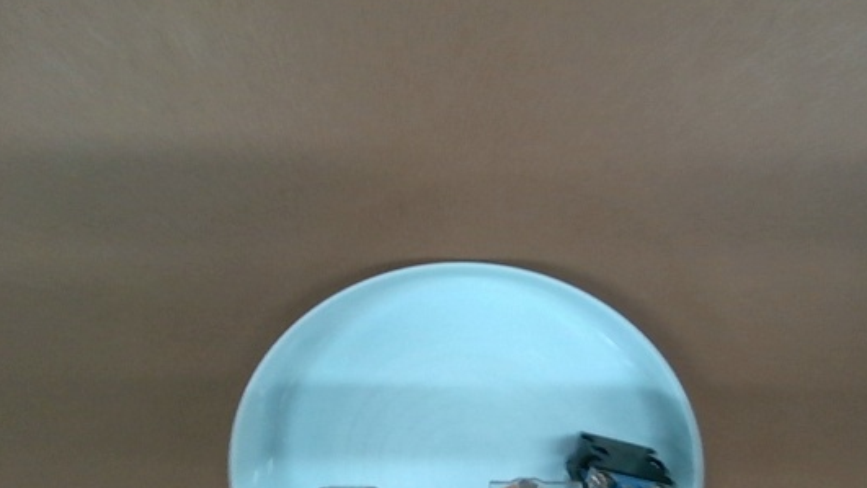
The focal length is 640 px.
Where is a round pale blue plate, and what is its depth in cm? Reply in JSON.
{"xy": [438, 376], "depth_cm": 24.7}
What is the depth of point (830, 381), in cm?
25.0
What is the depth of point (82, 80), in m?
0.217
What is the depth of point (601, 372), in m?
0.245
